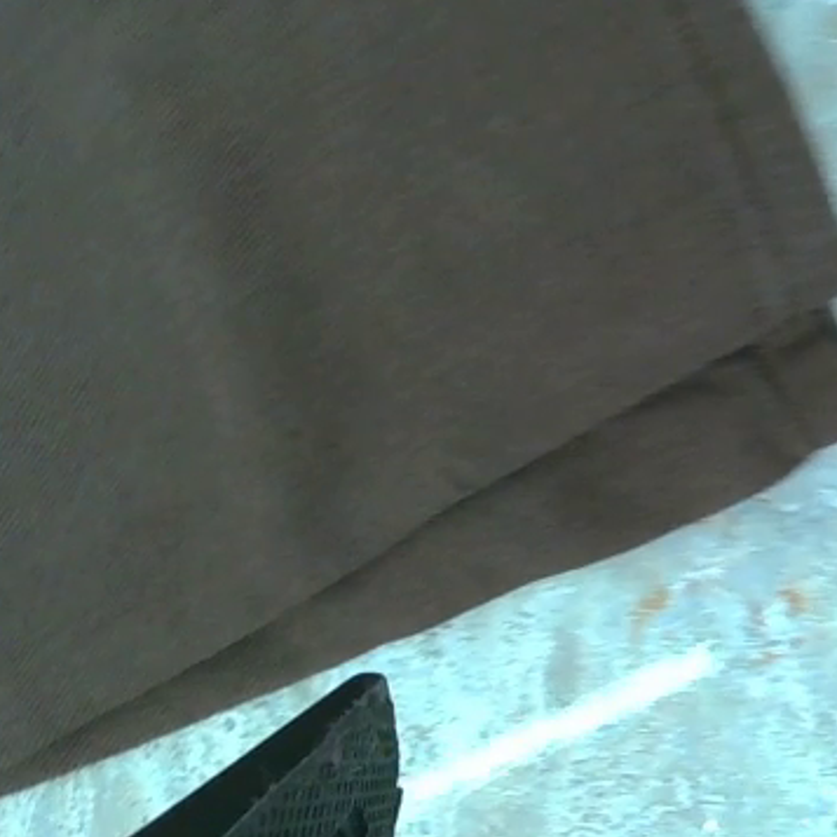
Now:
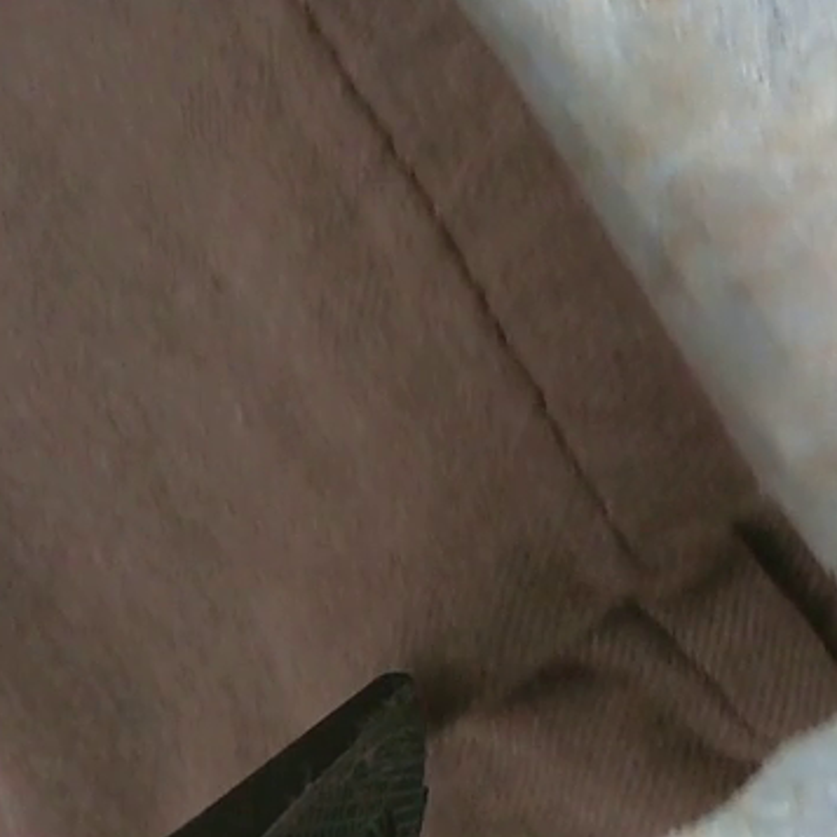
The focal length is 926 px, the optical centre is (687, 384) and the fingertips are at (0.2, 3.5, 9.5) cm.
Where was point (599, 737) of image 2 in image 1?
[711, 430]
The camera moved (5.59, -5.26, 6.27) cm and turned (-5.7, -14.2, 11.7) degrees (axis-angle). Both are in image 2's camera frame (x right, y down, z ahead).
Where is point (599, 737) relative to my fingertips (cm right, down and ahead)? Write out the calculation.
Match in image 1: (711, 430)
Lens distortion: small
Without the rotation = (711, 430) rotated by (5.7, 14.2, -11.7) degrees = (945, 308)
Disparity in y = 308 - 737 = -429 px
Pixels from centre = 308 - 384 = -76 px
Depth = (focal length * move down - pixels from centre * move ahead) / disparity = (926 * (-5.26) - (-76) * 6.27) / (-429) = (-4870.76 - (-476.52)) / (-429) = -4394.24 / (-429) = 10.2 cm
Right of the camera = (x - centre x) * depth / focal length = (599 - 687) * 10.2 / 926 = -1.0 cm
Down from the camera = (y - centre y) * depth / focal length = (737 - 384) * 10.2 / 926 = 3.9 cm
Offset = (right, down, depth) - fingertips = (-1.0, 3.9, 10.2) - (0.2, 3.5, 9.5) = (-1.2, 0.4, 0.7) cm
Would the fingertips close on that exact spot? yes
